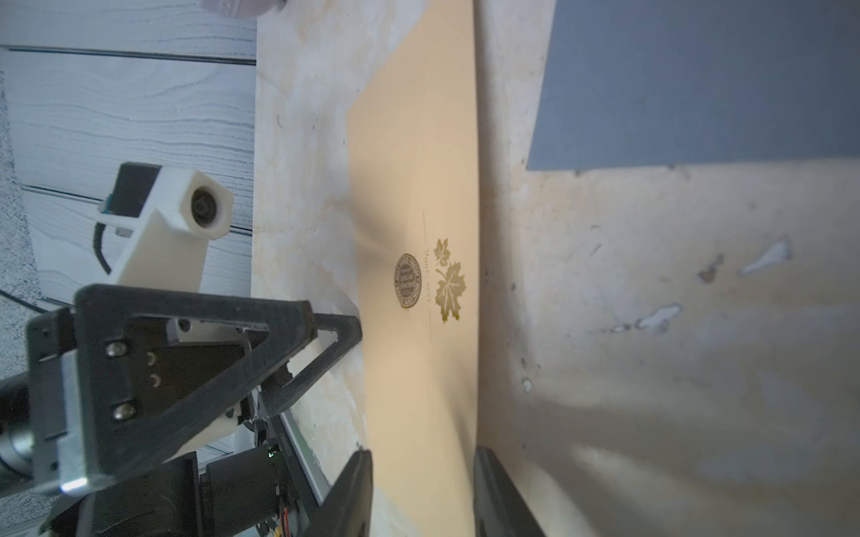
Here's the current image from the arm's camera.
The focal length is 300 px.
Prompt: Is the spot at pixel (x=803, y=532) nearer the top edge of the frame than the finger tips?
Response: No.

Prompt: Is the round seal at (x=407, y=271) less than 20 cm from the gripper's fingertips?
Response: Yes.

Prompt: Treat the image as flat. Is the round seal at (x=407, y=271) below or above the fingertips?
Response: Above.

